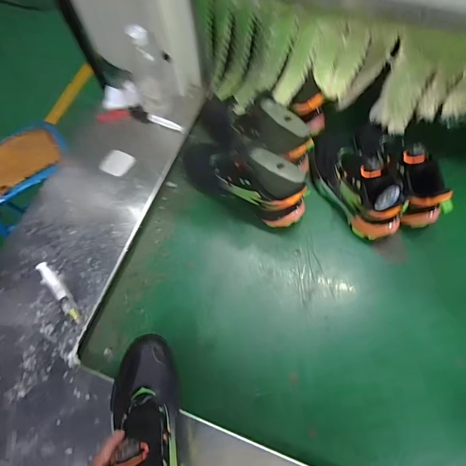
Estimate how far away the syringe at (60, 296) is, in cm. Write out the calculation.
Edge pixels: (39, 263), (80, 321)
Real span ≈ 12.7 cm
Apparent span = √((80 − 39)² + (321 − 263)²) = 71 px
Focal length ≈ 330 px
Distance = focal length × real span / apparent span = 330 × 12.7 / 71 = 59.0 cm
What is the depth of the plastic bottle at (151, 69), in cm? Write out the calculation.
Edge pixels: (137, 24), (159, 115)
Real span ≈ 19.2 cm
Apparent span = √((159 − 137)² + (115 − 24)²) = 94 px
Distance = focal length × real span / apparent span = 330 × 19.2 / 94 = 67.4 cm
